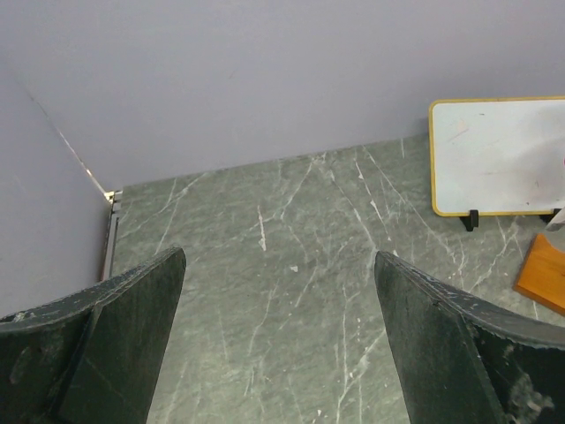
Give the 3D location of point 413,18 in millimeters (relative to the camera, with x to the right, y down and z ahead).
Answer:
(219, -325, 567)

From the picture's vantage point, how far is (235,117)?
2.152 ft

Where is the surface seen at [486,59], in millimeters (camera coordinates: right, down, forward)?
(393, -296, 654)

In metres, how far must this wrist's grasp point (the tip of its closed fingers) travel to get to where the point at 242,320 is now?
0.432

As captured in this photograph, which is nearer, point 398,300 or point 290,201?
point 398,300

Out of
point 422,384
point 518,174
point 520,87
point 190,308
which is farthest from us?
point 520,87

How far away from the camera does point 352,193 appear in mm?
690

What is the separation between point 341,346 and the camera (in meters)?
0.517

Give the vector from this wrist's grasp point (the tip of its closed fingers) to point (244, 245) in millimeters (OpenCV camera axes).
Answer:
(-68, 38, 485)

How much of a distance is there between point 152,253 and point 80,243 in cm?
12.3

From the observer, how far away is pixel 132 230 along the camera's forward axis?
668mm

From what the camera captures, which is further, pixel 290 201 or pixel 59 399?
pixel 290 201

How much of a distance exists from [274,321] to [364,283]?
159 mm

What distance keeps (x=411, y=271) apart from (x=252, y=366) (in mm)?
448

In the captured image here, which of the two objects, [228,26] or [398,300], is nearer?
[398,300]

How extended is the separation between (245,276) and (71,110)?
0.411 meters

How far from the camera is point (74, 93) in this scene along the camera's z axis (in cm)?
56.1

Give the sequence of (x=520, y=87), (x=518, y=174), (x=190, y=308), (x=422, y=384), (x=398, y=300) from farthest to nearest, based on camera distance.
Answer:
1. (x=520, y=87)
2. (x=518, y=174)
3. (x=190, y=308)
4. (x=398, y=300)
5. (x=422, y=384)

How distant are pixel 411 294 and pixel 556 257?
24.12 inches

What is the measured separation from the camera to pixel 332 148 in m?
0.768

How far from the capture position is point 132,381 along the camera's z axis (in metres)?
0.102

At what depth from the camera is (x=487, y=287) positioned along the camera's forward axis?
55.7 centimetres

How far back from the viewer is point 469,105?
2.040 ft

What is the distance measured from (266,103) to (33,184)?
0.401 m

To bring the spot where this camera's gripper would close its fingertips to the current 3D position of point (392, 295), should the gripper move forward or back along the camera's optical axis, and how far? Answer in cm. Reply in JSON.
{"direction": "back", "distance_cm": 2.3}

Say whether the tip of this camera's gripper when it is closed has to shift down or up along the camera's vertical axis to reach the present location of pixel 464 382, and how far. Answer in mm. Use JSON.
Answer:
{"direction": "down", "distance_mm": 17}

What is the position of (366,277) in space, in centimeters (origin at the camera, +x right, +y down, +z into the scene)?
(14.3, 10.7, 58.0)
